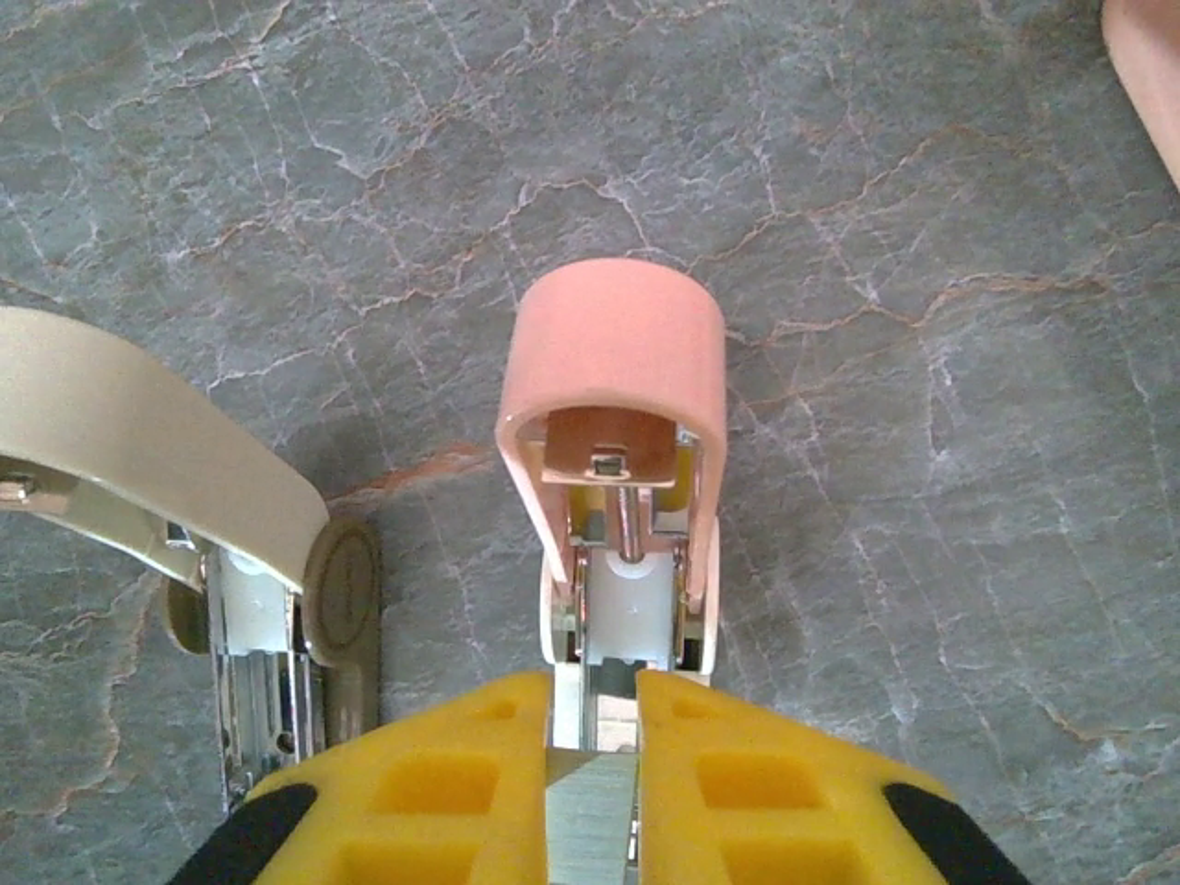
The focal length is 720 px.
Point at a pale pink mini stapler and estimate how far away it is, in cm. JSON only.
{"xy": [613, 406], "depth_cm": 6.8}
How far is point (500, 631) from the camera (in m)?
0.137
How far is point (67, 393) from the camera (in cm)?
7.2
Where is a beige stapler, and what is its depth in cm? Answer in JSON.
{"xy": [117, 452], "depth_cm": 7.5}
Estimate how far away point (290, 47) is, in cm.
13.4
